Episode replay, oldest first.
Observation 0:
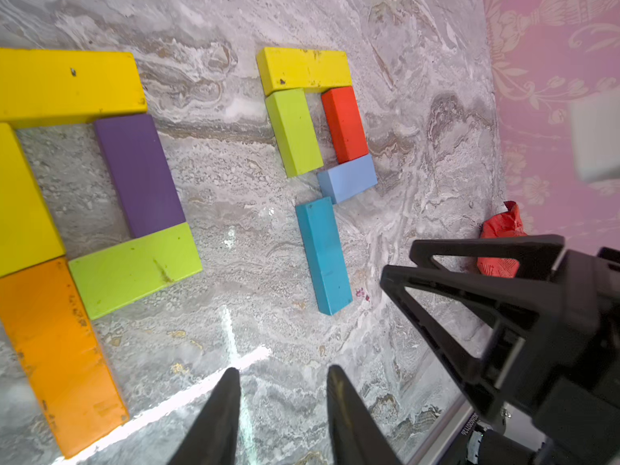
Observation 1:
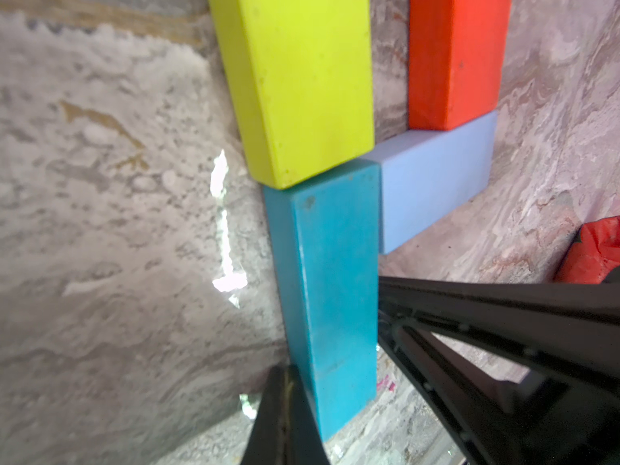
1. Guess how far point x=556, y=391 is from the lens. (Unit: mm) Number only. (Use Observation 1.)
94
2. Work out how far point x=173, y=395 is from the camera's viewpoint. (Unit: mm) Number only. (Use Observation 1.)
74
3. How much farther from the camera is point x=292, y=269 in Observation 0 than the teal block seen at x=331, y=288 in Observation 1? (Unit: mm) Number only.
147
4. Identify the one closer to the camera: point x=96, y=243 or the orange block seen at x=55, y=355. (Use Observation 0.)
orange block seen at x=55, y=355
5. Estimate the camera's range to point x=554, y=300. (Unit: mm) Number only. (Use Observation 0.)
119
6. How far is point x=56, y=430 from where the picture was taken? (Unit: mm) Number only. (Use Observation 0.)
117
